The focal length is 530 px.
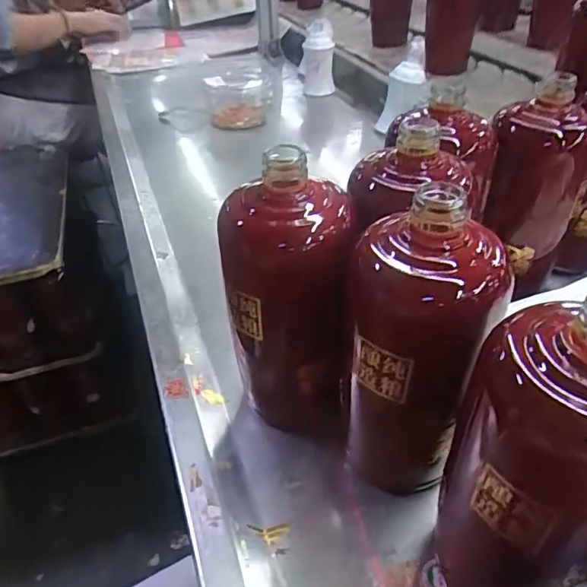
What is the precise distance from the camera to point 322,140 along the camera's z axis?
3.712 feet

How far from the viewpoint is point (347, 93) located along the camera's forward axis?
1079mm

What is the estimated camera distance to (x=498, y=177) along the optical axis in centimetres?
42.8

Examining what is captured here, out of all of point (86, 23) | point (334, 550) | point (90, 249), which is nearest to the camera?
point (334, 550)

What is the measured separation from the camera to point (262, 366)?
1.360 ft

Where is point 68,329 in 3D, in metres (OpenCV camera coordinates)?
(-0.419, 0.067, 0.990)

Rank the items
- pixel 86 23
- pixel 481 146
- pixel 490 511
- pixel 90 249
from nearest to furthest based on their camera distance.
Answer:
pixel 490 511
pixel 481 146
pixel 86 23
pixel 90 249

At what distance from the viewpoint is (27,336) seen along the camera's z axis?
3.205 ft

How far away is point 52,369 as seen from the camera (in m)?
1.02

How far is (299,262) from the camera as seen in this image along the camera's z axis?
0.31 metres

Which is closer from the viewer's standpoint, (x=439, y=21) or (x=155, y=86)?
(x=439, y=21)

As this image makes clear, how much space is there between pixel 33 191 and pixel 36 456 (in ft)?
1.81

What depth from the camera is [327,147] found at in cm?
115.1

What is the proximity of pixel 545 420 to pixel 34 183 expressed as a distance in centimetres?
115.3

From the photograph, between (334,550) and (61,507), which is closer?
(334,550)

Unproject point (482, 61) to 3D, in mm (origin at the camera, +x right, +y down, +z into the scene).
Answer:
(367, -449, 1029)

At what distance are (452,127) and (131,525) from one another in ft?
3.22

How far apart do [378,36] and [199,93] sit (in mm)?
542

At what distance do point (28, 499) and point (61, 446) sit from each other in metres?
0.11

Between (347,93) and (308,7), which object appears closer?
(347,93)

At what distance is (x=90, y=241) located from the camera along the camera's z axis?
4.978ft

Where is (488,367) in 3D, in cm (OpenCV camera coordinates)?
(8.3, 3.2, 22.6)

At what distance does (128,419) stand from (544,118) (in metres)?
0.99
